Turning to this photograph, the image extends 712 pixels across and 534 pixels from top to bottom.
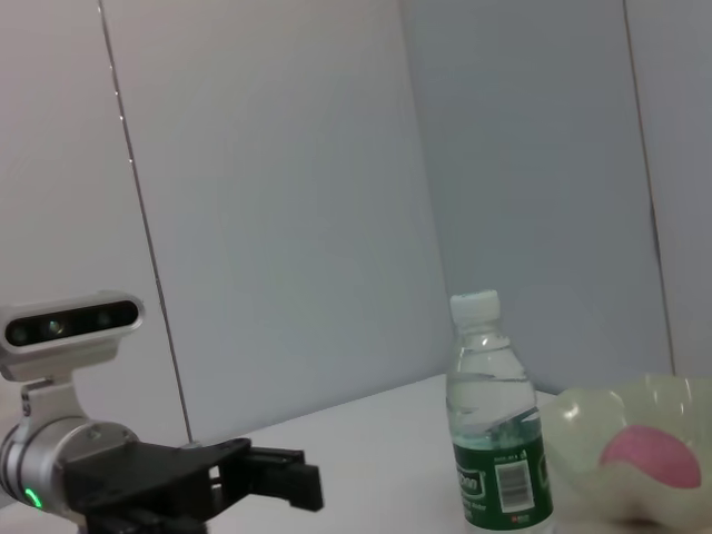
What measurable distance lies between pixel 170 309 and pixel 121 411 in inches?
5.18

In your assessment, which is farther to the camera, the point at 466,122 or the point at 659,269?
the point at 466,122

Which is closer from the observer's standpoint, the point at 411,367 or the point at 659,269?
the point at 659,269

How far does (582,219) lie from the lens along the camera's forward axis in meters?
0.693

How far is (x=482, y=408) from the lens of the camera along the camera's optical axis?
434 millimetres

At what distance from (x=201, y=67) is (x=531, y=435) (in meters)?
0.612

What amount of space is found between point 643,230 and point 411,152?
40.2 centimetres

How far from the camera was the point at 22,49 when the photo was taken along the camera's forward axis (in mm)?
754

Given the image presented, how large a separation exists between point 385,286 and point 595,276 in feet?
1.070

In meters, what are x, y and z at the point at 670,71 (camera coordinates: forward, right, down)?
(0.558, 0.251, -0.162)

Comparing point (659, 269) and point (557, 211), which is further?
point (557, 211)

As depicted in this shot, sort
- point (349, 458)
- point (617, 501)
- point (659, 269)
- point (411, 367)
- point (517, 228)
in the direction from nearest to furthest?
point (617, 501) < point (659, 269) < point (349, 458) < point (517, 228) < point (411, 367)

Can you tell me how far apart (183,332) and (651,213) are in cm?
54.5

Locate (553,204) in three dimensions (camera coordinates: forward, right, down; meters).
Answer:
(0.728, 0.205, -0.070)

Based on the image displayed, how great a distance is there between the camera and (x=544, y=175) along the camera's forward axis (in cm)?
73.1

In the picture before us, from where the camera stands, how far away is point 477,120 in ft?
2.689

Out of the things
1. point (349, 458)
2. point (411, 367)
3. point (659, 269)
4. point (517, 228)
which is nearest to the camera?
point (659, 269)

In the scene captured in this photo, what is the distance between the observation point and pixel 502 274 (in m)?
0.848

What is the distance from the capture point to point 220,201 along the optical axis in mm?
845

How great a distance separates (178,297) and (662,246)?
0.544 meters

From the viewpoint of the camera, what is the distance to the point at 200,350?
842mm

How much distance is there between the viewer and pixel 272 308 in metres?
0.878

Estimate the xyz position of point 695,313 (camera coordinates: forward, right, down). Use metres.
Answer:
(0.592, 0.289, 0.039)
